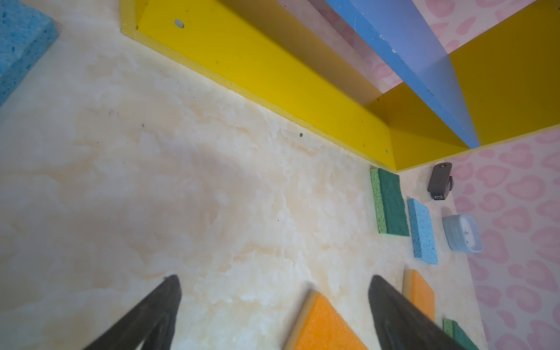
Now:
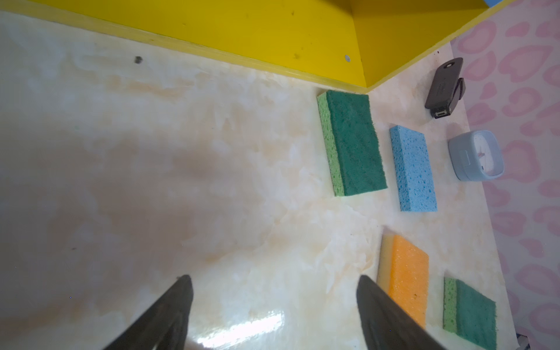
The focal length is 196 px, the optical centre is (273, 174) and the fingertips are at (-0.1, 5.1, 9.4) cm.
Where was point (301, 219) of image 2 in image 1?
[362, 241]
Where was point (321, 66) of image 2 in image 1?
[374, 153]
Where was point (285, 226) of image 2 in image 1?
[355, 242]
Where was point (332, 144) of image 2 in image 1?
[379, 200]
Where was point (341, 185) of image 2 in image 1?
[385, 226]
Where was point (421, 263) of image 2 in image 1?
[430, 295]
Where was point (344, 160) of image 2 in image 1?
[387, 211]
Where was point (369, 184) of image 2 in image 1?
[400, 230]
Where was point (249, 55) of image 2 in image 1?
[344, 142]
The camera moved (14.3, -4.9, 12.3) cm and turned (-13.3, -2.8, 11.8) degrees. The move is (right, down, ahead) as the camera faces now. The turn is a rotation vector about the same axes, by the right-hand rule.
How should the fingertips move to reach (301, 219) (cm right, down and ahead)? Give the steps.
In image 1: (362, 241)
Lens distortion: small
Without the rotation = (362, 241) rotated by (13.3, 2.8, -11.8) degrees = (377, 175)
Shift in x = 377 - 301 = 76 px
Pixels from centre = 377 - 273 = 104 px
Depth = (focal length * move right - pixels from centre * move ahead) / shift = (196 * 14.3 - 104 * 12.3) / 76 = (2802.8 - 1279.2) / 76 = 1523.6 / 76 = 20.0 cm
Right of the camera: about 2.9 cm
Down from the camera: about 4.2 cm
Offset = (right, down, depth) - fingertips = (2.9, 4.2, 20.0) - (-0.1, 5.1, 9.4) = (3.0, -0.9, 10.6) cm
Is that point where the fingertips would close? no
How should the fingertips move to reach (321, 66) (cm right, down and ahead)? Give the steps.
In image 1: (374, 153)
Lens distortion: small
Without the rotation = (374, 153) rotated by (13.3, 2.8, -11.8) degrees = (382, 80)
Shift in x = 382 - 321 = 61 px
Pixels from centre = 382 - 273 = 109 px
Depth = (focal length * move right - pixels from centre * move ahead) / shift = (196 * 14.3 - 109 * 12.3) / 61 = (2802.8 - 1340.7) / 61 = 1462.1 / 61 = 24.0 cm
Right of the camera: about 6.0 cm
Down from the camera: about -12.5 cm
Offset = (right, down, depth) - fingertips = (6.0, -12.5, 24.0) - (-0.1, 5.1, 9.4) = (6.1, -17.6, 14.6) cm
Is that point where the fingertips would close? no
